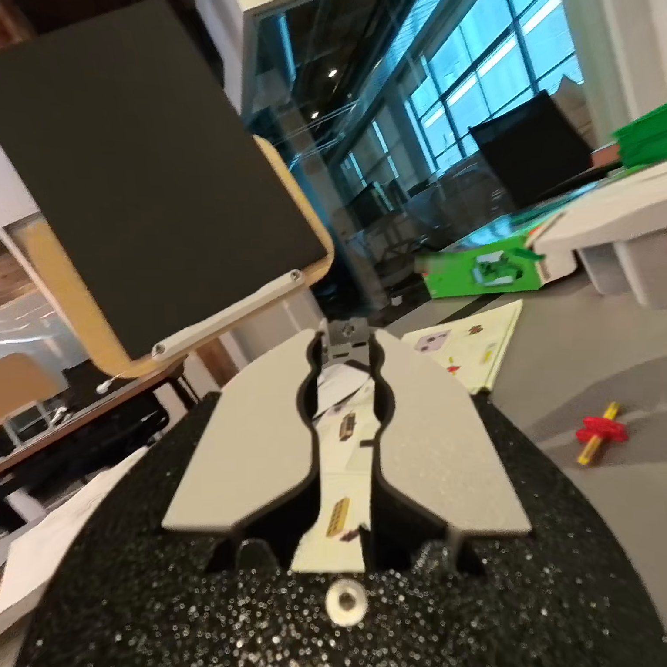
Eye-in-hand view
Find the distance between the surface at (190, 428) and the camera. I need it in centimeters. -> 8.2 centimeters.
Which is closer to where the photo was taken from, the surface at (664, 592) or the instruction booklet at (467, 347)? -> The surface at (664, 592).
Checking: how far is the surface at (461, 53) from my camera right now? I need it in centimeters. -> 497.8 centimeters.
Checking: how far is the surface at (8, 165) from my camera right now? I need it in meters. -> 3.209 meters.
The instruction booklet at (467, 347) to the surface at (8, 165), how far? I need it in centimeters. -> 429.8 centimeters.
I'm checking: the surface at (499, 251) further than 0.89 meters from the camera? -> No.
